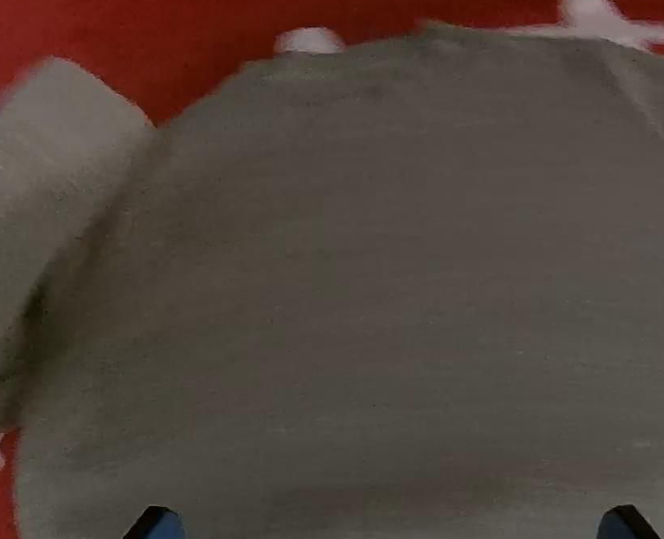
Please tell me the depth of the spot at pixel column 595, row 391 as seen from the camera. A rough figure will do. 0.16 metres
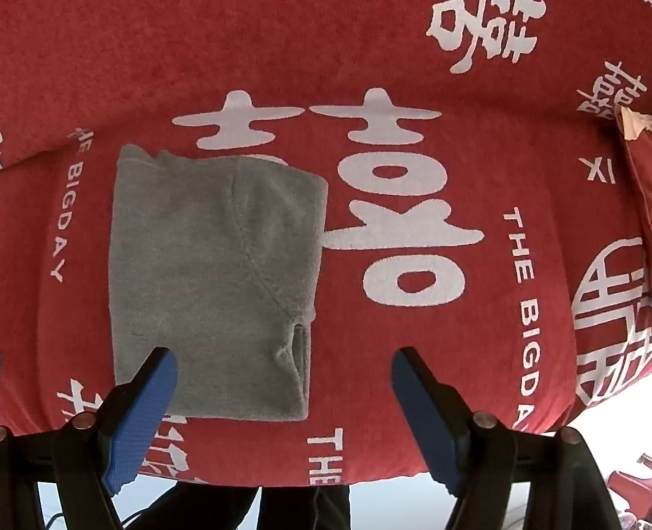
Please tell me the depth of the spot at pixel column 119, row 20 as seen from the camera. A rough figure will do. 0.26 metres
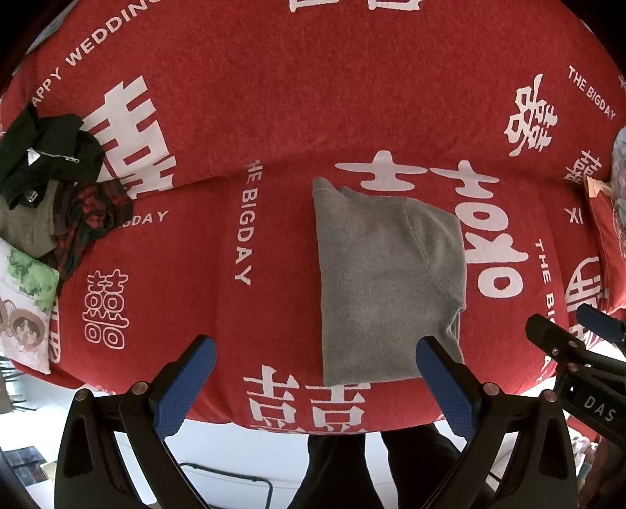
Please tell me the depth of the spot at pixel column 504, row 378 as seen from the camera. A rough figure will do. 0.33 metres
